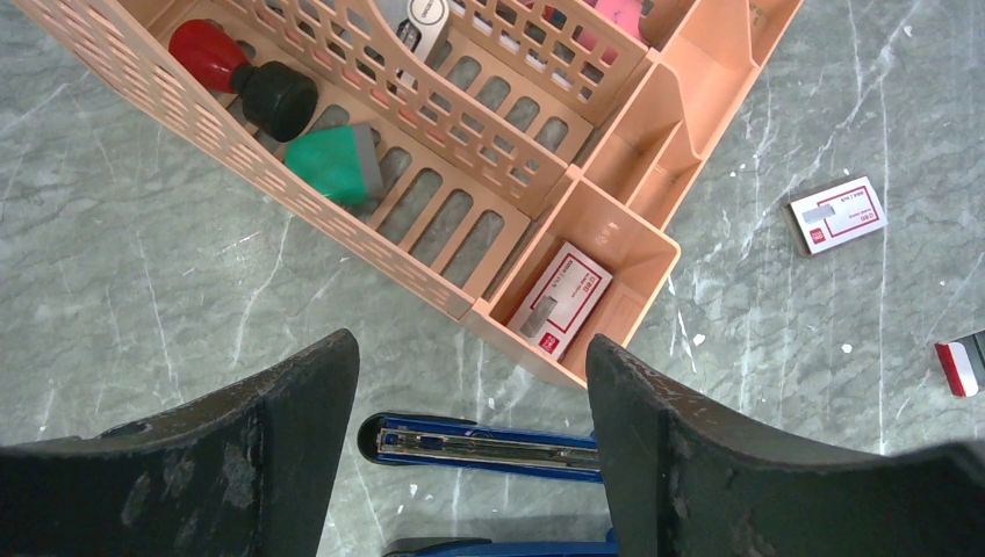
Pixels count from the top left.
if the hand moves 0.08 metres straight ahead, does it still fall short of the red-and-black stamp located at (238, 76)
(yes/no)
yes
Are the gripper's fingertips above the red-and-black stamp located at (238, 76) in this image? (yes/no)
no
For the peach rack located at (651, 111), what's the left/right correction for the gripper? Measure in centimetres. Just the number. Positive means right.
+10
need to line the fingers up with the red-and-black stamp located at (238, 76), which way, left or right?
left
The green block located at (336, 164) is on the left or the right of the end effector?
left
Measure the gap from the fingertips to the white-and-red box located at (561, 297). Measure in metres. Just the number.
0.16
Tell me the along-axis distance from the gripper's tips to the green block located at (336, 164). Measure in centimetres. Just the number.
15
